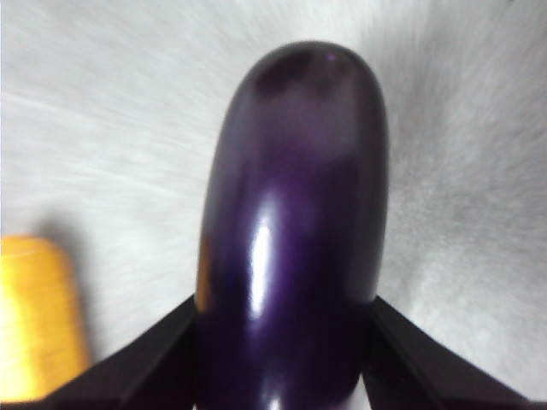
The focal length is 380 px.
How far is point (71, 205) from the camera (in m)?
0.20
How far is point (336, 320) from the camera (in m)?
0.08
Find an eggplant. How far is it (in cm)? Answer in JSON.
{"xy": [291, 243], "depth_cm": 7.2}
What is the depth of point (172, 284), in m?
0.19
